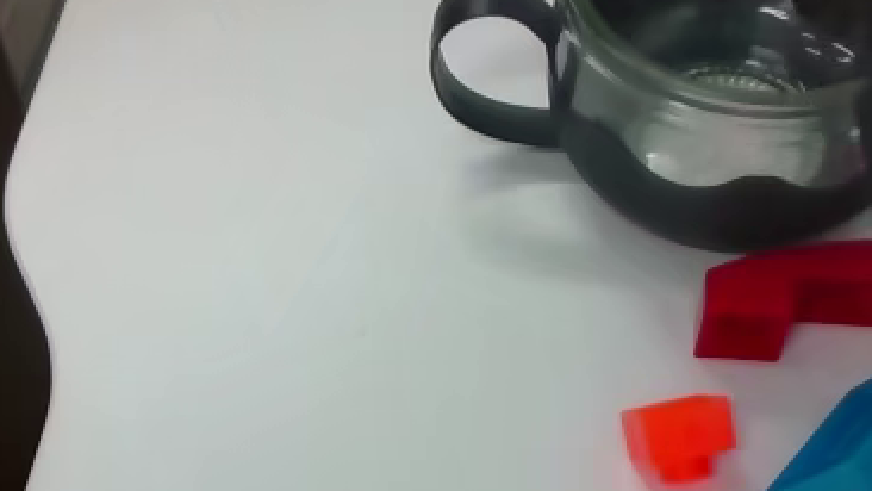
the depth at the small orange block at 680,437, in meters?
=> Close to 0.251 m.
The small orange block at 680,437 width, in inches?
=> My estimate is 0.7 in.
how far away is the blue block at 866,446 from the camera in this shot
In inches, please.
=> I'd estimate 9.1 in.
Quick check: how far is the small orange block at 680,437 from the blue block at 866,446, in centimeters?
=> Around 3.2 cm.
